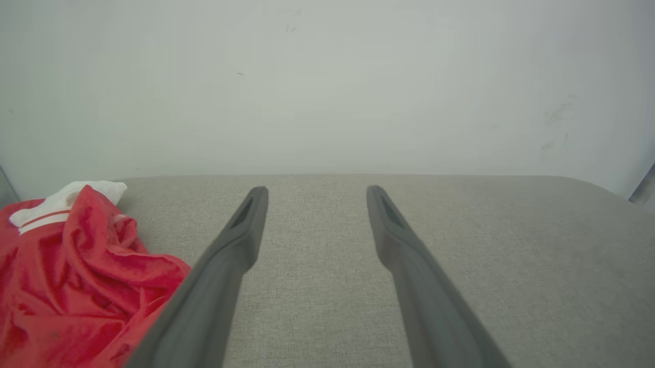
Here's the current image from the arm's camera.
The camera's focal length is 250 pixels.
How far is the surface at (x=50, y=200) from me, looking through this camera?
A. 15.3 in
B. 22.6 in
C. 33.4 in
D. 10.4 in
D.
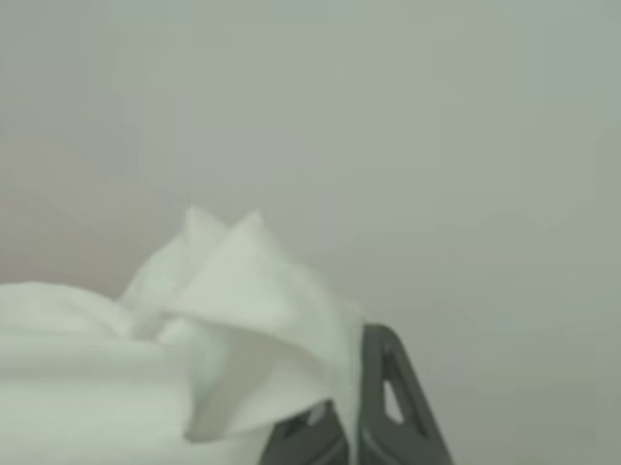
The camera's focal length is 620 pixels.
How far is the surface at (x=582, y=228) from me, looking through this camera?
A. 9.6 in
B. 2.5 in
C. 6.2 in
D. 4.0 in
A.
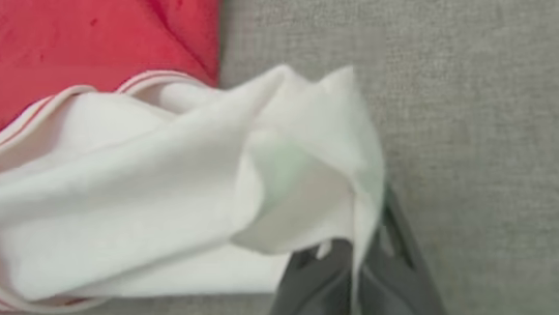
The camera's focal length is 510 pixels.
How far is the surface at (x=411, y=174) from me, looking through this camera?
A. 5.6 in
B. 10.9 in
A.
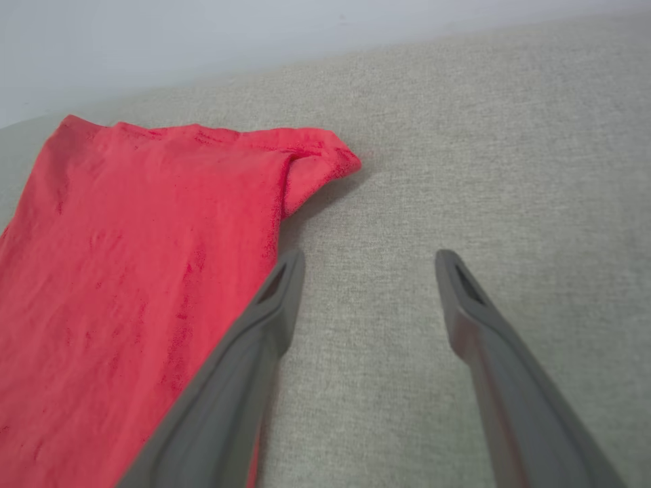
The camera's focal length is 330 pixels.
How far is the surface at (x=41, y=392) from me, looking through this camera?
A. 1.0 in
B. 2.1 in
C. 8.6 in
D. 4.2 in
C.
